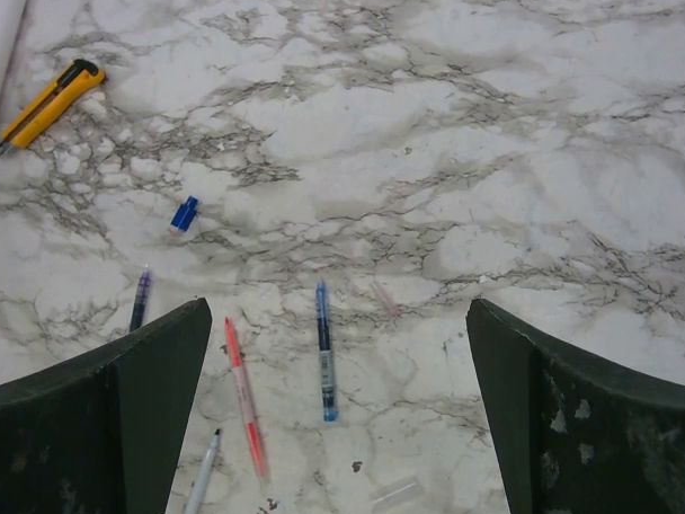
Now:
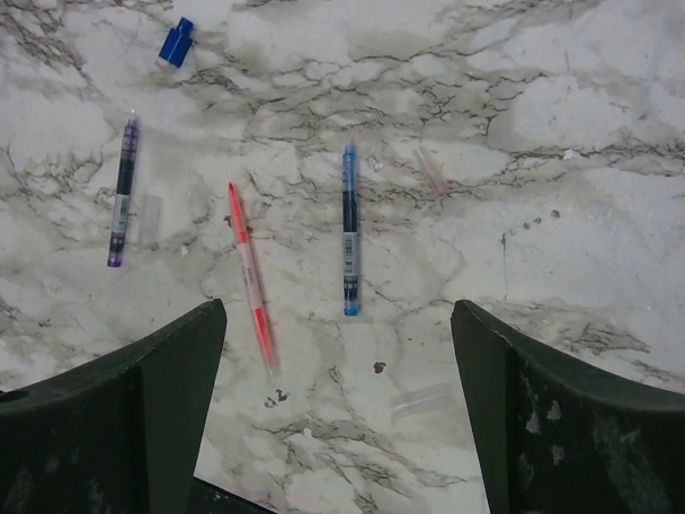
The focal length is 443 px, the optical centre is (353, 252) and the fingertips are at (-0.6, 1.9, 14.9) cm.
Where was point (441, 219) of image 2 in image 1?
[395, 334]
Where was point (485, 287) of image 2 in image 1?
[435, 387]
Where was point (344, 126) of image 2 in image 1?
[315, 269]
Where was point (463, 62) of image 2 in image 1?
[399, 218]
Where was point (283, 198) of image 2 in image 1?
[269, 327]
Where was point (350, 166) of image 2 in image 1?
[322, 298]
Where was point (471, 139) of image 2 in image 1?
[411, 272]
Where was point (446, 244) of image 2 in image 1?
[401, 354]
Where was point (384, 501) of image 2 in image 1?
out of view
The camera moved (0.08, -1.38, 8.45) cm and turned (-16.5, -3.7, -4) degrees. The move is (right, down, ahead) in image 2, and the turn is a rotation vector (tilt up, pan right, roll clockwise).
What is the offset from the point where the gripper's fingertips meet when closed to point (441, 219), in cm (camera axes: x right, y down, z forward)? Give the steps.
Same point in image 1: (395, 334)
Lens distortion: small
With the camera's turn undone = (395, 334) rotated by (16.5, 3.7, 4) degrees = (422, 209)
Parallax in x = 422 − 441 = -19 px
Pixels from centre = 422 − 353 = 69 px
Depth = (focal length × move right − pixels from centre × move ahead) ÷ parallax = (443 × 0.08 − 69 × 8.45) ÷ (-19) = (35.44 − 583.05) ÷ (-19) = -547.61 ÷ (-19) = 28.8 cm
Right of the camera = (x − centre x) × depth ÷ focal length = (441 − 353) × 28.8 ÷ 443 = 5.7 cm
Down from the camera = (y − centre y) × depth ÷ focal length = (219 − 252) × 28.8 ÷ 443 = -2.1 cm
From the fingertips = (right, down, depth) − fingertips = (5.7, -2.1, 28.8) − (-0.6, 1.9, 14.9) = (6.3, -4.0, 13.9) cm
Between the fingers? no
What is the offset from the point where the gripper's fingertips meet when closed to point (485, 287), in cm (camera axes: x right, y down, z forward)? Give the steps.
Same point in image 1: (435, 387)
Lens distortion: small
With the camera's turn undone = (435, 387) rotated by (16.5, 3.7, 4) degrees = (456, 263)
Parallax in x = 456 − 485 = -29 px
Pixels from centre = 456 − 353 = 103 px
Depth = (focal length × move right − pixels from centre × move ahead) ÷ parallax = (443 × 0.08 − 103 × 8.45) ÷ (-29) = (35.44 − 870.35) ÷ (-29) = -834.91 ÷ (-29) = 28.8 cm
Right of the camera = (x − centre x) × depth ÷ focal length = (485 − 353) × 28.8 ÷ 443 = 8.6 cm
Down from the camera = (y − centre y) × depth ÷ focal length = (287 − 252) × 28.8 ÷ 443 = 2.3 cm
From the fingertips = (right, down, depth) − fingertips = (8.6, 2.3, 28.8) − (-0.6, 1.9, 14.9) = (9.2, 0.4, 13.9) cm
Between the fingers? no
